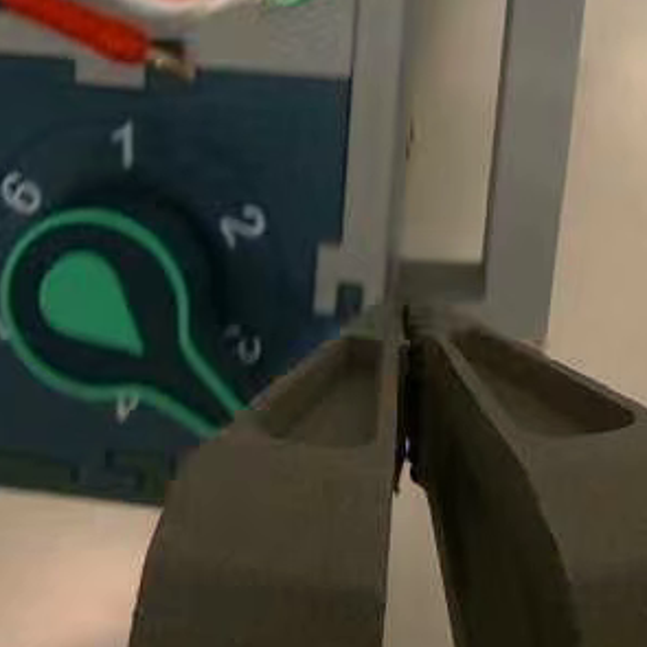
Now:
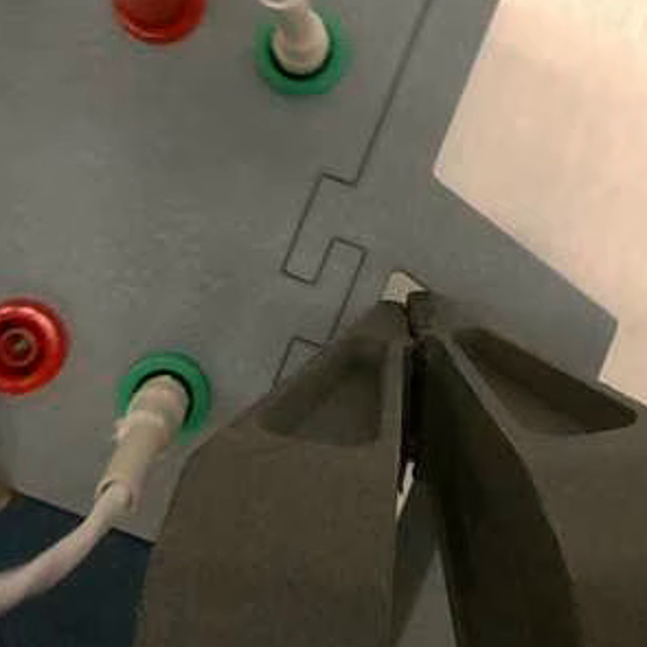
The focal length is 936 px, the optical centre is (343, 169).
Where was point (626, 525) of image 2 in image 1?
on the gripper
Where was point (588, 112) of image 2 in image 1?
out of view
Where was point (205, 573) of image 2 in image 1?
on the gripper
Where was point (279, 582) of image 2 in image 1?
on the gripper
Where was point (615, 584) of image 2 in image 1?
on the gripper
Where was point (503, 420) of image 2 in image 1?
on the gripper
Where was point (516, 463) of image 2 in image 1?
on the gripper
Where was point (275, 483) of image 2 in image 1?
on the gripper
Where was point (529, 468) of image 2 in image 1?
on the gripper
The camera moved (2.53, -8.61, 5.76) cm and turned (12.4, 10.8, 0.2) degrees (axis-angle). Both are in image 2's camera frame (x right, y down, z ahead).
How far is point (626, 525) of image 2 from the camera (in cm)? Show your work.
In image 1: it moves with the camera, so can't triangulate
Depth by eye ≈ 7.3 cm
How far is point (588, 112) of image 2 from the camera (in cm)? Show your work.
In image 1: out of view, so can't triangulate
Depth by eye ≈ 16.1 cm
